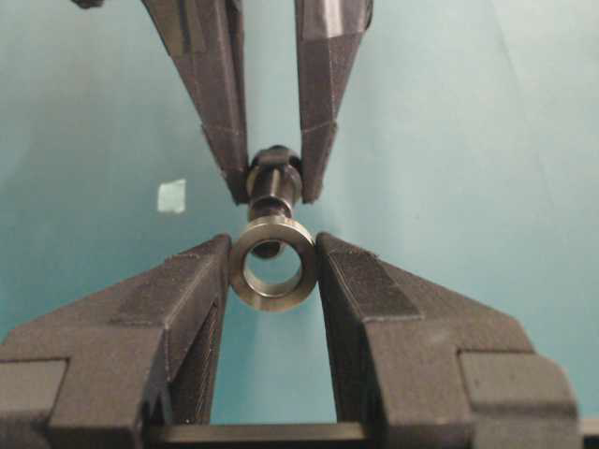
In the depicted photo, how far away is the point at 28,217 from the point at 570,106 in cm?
24.6

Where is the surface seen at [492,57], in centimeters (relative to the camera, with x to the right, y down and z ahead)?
(10.0, -8.0, 29.1)

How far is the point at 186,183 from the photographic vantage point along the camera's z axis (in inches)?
9.46

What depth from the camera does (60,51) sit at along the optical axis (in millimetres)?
266

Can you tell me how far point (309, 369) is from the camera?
212 millimetres

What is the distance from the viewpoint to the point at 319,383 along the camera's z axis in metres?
0.210

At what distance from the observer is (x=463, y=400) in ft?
0.217

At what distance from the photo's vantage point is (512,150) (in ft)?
0.866

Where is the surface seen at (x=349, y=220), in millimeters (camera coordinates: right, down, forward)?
(25, 0, 240)

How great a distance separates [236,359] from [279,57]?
14.5 cm

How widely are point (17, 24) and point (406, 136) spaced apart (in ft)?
0.609

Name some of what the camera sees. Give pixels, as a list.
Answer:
- washer (272, 263)

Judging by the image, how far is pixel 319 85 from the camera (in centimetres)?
11.1

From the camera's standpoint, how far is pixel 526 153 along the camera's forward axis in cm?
26.4

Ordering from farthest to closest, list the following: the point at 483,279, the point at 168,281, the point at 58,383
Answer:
the point at 483,279
the point at 168,281
the point at 58,383

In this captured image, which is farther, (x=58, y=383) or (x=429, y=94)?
(x=429, y=94)

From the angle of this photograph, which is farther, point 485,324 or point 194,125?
point 194,125

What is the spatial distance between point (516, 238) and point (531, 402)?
0.621ft
